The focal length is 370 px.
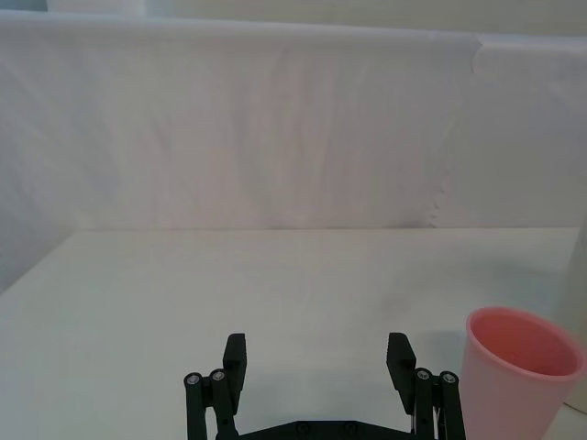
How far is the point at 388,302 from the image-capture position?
1.459 feet

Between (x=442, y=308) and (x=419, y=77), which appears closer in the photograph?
(x=442, y=308)

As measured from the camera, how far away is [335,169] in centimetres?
58.4

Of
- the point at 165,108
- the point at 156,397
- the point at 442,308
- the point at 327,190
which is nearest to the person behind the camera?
the point at 156,397

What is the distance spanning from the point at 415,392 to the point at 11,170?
630mm

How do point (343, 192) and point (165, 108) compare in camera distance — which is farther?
point (343, 192)

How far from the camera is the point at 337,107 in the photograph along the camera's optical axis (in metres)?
0.539

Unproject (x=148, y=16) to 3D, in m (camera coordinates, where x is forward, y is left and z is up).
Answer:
(0.477, 0.196, 0.269)

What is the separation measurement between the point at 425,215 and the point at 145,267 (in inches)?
18.09

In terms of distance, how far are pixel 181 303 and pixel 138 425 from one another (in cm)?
15.7

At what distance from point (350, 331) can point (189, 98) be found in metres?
0.380

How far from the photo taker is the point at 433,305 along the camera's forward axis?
1.449ft

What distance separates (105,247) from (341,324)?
0.367 meters

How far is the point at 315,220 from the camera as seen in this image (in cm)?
62.3

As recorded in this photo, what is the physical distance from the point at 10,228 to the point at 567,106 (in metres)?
0.907

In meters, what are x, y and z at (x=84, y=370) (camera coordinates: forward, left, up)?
(0.330, 0.194, -0.138)

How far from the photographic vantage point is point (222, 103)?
0.521 meters

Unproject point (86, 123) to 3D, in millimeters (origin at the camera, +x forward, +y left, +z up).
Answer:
(516, 300, 139)

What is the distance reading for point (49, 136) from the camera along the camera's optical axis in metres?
0.518

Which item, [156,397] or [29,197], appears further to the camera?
[29,197]

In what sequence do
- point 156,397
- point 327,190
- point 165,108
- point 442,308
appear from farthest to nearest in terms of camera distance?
1. point 327,190
2. point 165,108
3. point 442,308
4. point 156,397

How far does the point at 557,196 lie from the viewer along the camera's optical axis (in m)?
0.644

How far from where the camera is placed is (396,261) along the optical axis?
0.540 m
